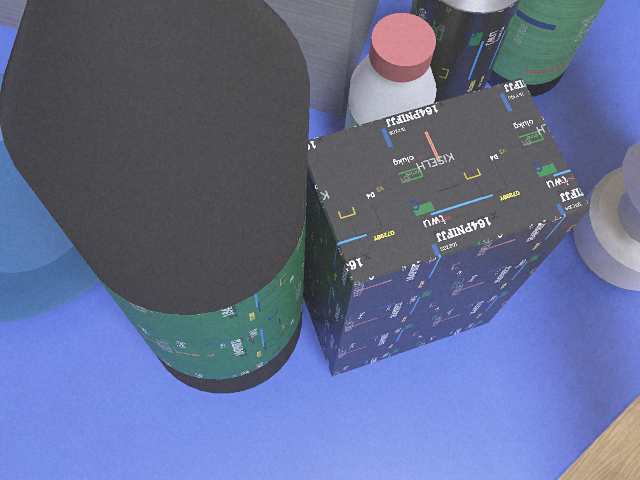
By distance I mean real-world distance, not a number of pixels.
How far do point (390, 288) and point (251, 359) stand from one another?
9.7 centimetres

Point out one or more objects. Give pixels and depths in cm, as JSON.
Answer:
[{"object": "box", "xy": [430, 221], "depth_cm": 27.7}]

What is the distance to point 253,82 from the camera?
0.188 meters

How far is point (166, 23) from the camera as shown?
16.3 centimetres

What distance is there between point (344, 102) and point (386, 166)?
199mm

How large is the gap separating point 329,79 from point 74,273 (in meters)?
0.186

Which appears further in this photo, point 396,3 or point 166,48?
point 396,3

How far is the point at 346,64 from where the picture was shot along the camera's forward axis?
0.428m

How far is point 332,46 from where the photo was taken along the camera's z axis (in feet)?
1.368

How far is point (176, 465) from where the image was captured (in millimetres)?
397

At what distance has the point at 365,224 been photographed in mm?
276

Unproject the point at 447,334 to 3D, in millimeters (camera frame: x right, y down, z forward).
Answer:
(72, 53, 420)

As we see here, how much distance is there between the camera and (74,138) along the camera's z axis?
18.1cm

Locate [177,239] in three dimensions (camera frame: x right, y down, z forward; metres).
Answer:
(-0.039, 0.000, 0.203)

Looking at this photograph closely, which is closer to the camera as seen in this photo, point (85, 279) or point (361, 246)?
point (361, 246)

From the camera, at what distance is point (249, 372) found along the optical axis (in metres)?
0.377

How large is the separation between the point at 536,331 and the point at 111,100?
324 millimetres

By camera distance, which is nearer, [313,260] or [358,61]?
[313,260]
